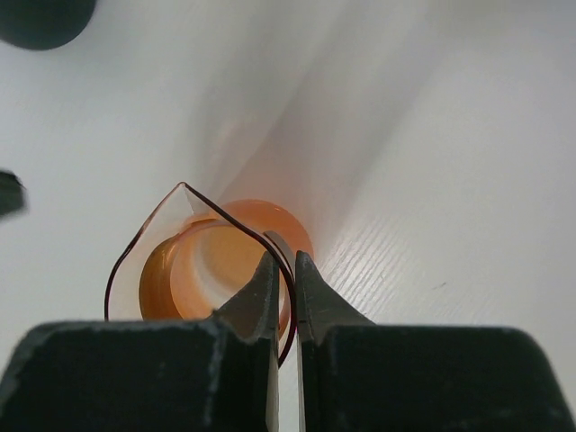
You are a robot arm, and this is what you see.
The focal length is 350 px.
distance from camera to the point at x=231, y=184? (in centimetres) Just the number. 25.1
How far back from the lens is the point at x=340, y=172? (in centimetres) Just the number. 24.8
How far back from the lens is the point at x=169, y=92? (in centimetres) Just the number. 24.3
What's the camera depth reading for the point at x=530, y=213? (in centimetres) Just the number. 24.8
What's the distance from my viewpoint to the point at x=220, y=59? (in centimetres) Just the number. 23.9
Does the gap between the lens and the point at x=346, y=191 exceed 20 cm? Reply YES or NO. YES.
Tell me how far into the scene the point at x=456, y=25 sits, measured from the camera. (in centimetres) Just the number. 23.2
